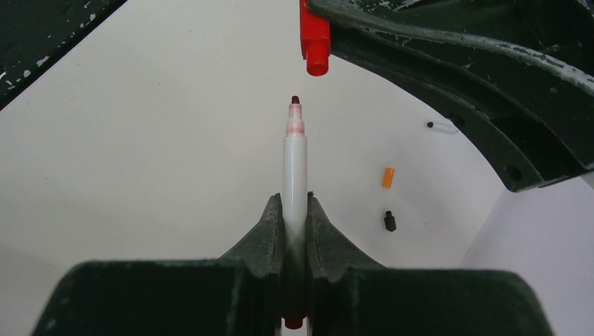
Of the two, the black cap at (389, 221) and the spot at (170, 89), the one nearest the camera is the spot at (170, 89).
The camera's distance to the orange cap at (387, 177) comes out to 46.0 cm.
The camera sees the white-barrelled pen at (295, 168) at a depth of 11.0 cm.
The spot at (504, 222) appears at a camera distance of 65.5 cm.
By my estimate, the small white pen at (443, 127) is 51.7 cm from the camera.
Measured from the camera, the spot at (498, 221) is 66.2 cm away.
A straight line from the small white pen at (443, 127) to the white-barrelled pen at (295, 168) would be 48.1 cm long.
